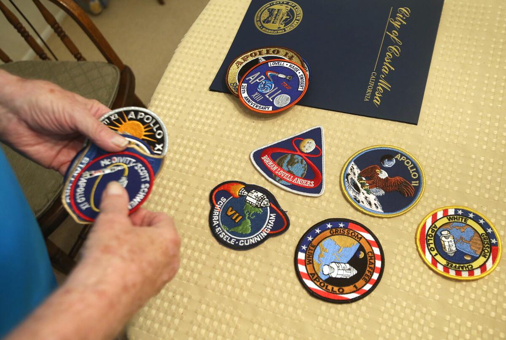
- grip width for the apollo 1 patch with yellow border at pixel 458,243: 9.9 cm
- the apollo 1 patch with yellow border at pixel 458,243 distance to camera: 59.1 cm
